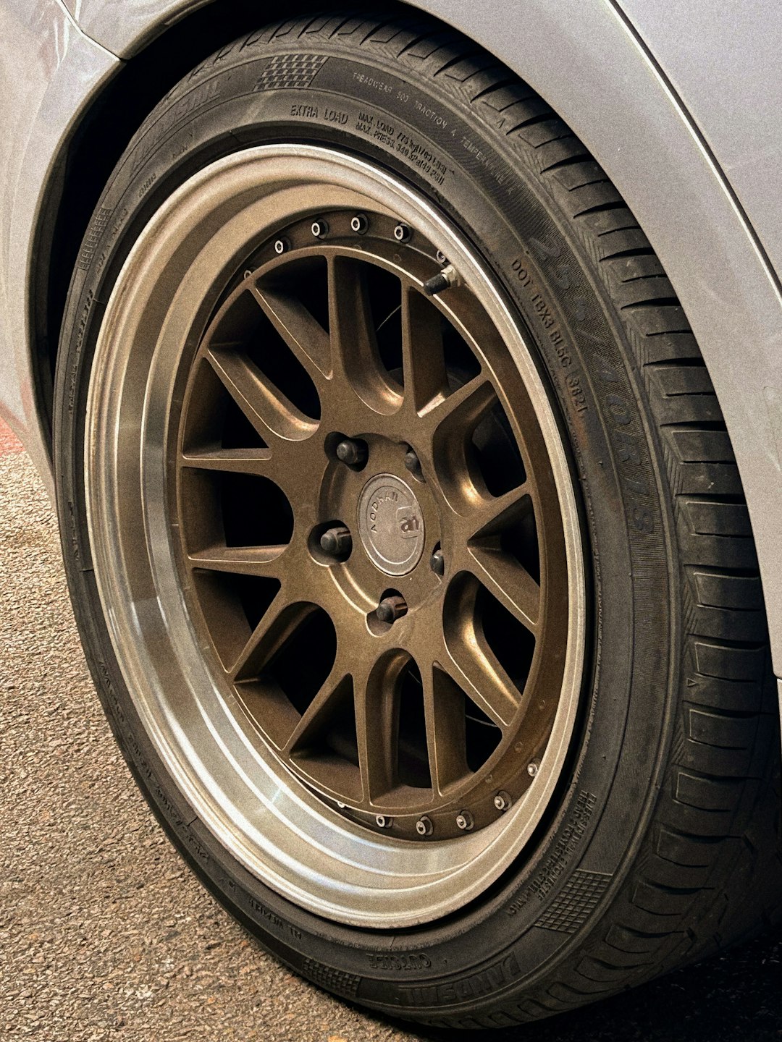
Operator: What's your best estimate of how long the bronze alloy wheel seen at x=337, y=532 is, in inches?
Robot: 19.9 inches
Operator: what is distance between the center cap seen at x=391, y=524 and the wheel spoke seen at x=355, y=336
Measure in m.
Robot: 0.120 meters
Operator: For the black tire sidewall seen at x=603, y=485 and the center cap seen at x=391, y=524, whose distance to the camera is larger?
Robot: the center cap
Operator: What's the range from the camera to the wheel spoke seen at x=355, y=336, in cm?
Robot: 115.7 centimeters
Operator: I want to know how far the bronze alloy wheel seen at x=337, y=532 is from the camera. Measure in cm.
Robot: 119.7 centimeters
